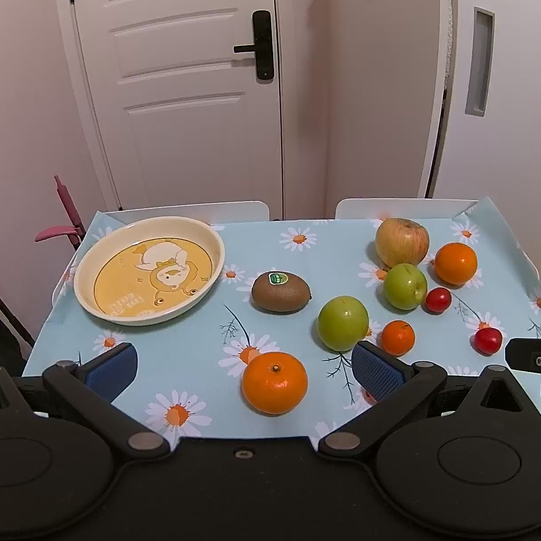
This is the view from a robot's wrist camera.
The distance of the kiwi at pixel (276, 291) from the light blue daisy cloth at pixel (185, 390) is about 14.2 centimetres.
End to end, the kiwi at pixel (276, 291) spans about 6.5 centimetres.
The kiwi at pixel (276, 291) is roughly 4.5 centimetres across.
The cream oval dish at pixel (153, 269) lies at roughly 43.9 centimetres from the camera.
